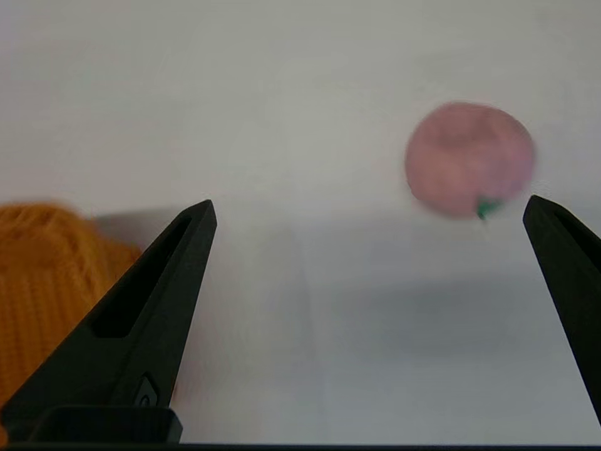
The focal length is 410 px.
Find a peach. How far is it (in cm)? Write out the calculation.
Position in the image: (469, 160)
Edges: (451, 217), (488, 106)
Span in pixels = √((488 - 451)² + (217 - 106)²) = 117 px
Actual span ≈ 6.4 cm
Depth = focal length × actual span / span in pixels = 410 × 6.4 / 117 = 22.4 cm
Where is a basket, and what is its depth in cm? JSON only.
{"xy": [5, 282], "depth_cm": 31.2}
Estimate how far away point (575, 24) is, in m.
0.235
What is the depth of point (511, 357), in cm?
25.8
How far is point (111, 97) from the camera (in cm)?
29.0
